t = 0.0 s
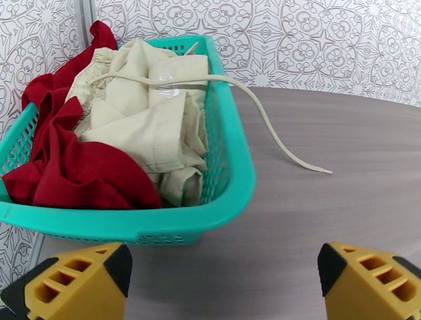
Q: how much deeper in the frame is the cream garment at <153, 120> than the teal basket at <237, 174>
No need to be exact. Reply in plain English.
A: 0.06 metres behind.
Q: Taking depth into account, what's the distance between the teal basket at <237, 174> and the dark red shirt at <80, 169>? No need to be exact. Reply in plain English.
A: Just about 0.11 metres.
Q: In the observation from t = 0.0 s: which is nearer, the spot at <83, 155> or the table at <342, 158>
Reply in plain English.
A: The spot at <83, 155>, it seems.
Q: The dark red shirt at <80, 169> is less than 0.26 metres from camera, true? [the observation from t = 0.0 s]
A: Yes
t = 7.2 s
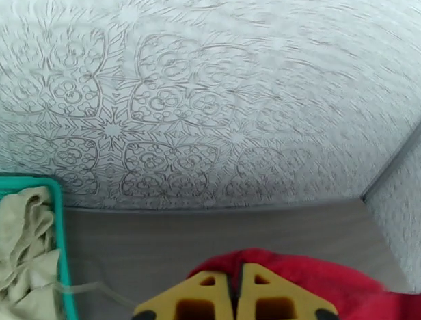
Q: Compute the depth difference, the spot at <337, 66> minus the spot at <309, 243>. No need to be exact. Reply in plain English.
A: Estimated -0.24 metres.
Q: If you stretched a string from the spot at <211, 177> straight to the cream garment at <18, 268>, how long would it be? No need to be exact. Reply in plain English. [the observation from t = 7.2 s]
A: My estimate is 0.44 metres.
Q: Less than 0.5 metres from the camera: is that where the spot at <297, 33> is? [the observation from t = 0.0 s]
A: Yes
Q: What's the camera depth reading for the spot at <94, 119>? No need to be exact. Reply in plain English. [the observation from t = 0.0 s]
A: Roughly 0.18 metres.
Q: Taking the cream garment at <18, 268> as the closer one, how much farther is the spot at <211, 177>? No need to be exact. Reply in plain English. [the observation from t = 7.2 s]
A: Around 0.27 metres deeper.
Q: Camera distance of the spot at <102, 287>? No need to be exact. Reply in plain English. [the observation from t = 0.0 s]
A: 0.07 metres from the camera.
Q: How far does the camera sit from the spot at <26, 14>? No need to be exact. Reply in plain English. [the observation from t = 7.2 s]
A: The spot at <26, 14> sits about 0.29 metres away.
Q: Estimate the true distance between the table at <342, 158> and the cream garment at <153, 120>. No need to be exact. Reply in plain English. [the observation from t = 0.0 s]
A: Straight line: 0.27 metres.
